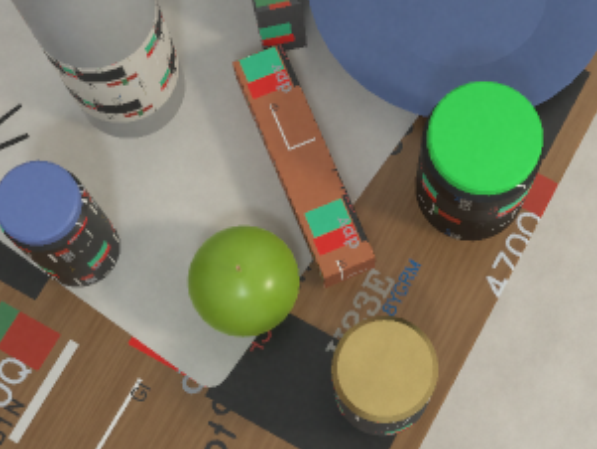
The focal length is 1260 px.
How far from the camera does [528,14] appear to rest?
3.424 feet

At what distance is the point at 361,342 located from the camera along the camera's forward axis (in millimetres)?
876

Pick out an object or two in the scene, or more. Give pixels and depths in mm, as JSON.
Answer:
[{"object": "box", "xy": [304, 165], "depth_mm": 984}, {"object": "bottle", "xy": [92, 10], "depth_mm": 808}]

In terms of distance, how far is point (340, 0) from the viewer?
1043mm

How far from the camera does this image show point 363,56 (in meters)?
1.028

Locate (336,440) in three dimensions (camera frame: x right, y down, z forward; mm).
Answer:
(29, 164, 970)

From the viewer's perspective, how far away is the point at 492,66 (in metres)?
1.032

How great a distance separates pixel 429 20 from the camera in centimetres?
104.6

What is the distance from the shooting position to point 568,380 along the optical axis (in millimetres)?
1796

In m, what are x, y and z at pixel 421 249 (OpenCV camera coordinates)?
(0.098, 0.020, 1.003)

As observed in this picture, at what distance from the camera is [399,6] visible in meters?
1.051
